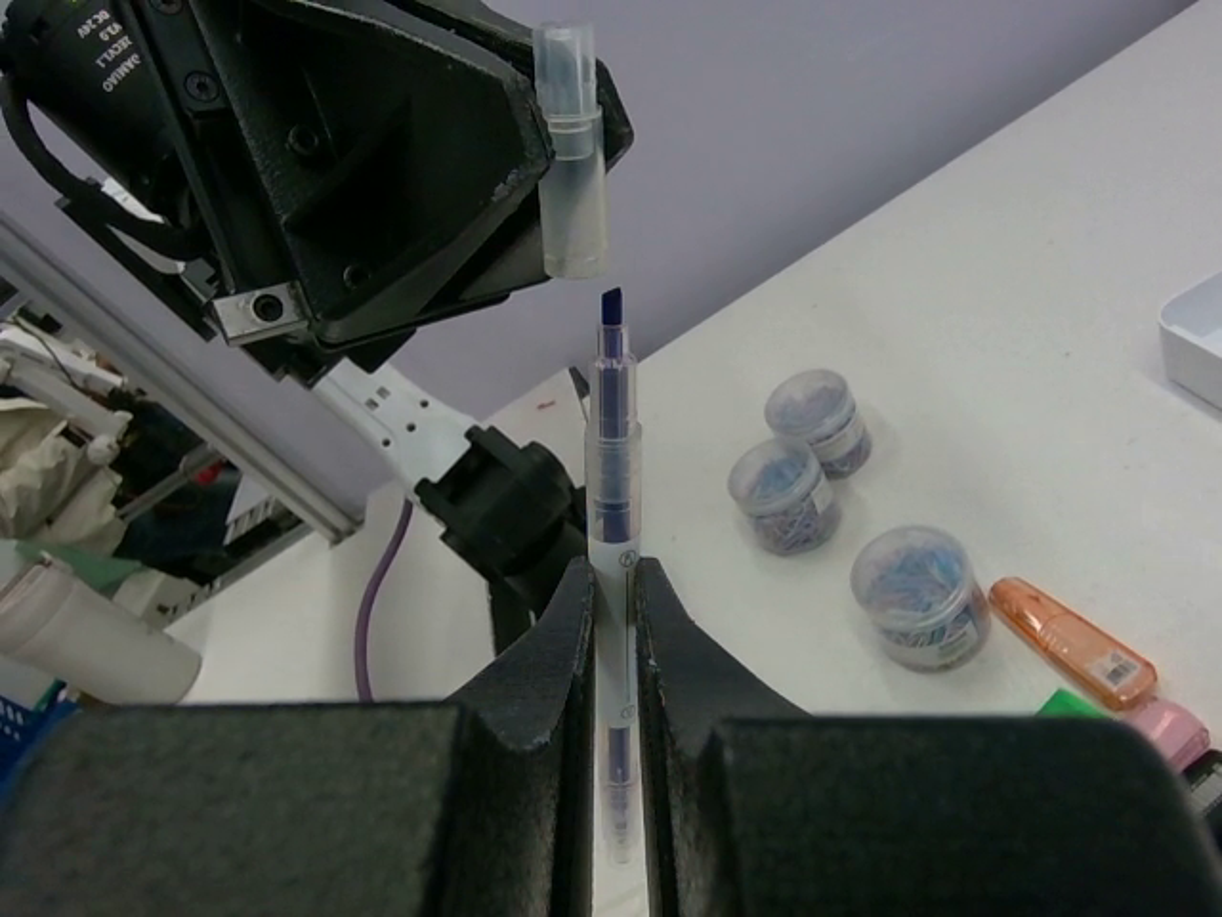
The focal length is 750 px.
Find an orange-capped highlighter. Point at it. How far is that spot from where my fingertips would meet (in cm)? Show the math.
Where the fingertips would meet: pixel (618, 561), depth ≈ 14.9 cm
Orange-capped highlighter: pixel (1104, 667), depth ≈ 33.9 cm
Forward = object depth − fingertip depth = 33.9 − 14.9 = 19.0 cm
Right of the fingertips ≈ 22.0 cm
Down from the fingertips ≈ 7.2 cm
Distance = √(forward² + right² + down²) = √(19.0² + 22.0² + 7.2²) = 29.9 cm
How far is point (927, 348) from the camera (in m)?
0.548
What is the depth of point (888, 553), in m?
0.398
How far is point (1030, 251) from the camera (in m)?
0.558
